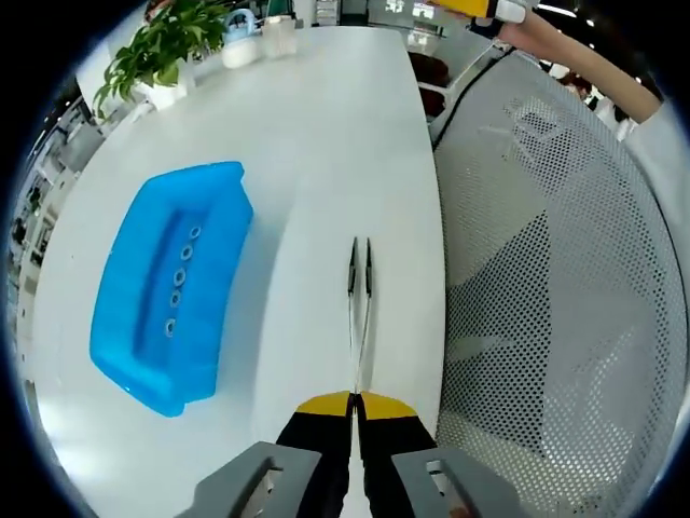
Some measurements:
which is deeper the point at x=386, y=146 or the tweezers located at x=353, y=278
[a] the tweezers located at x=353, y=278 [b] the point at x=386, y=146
[b] the point at x=386, y=146
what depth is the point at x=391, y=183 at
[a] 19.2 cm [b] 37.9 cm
[a] 19.2 cm
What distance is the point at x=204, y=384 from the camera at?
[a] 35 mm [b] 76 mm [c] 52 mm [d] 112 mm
[d] 112 mm
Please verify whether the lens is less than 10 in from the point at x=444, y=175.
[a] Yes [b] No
[a] Yes
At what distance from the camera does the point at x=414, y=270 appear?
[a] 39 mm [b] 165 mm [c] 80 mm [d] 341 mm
[b] 165 mm
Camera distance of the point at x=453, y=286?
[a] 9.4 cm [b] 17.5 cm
[b] 17.5 cm
